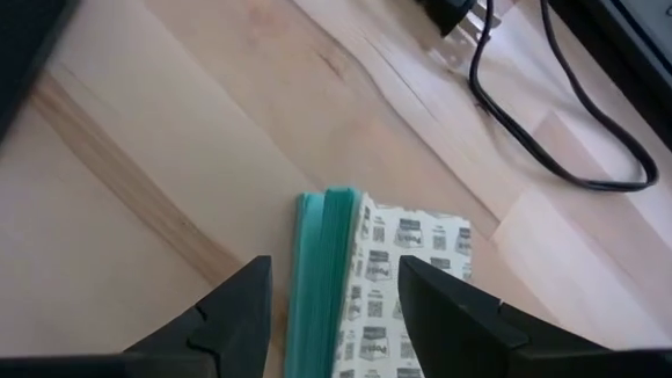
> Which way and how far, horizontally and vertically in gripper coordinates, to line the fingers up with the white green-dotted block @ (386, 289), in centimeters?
right 2.0 centimeters / down 2.6 centimeters
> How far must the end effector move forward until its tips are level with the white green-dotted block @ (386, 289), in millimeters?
about 30 millimeters
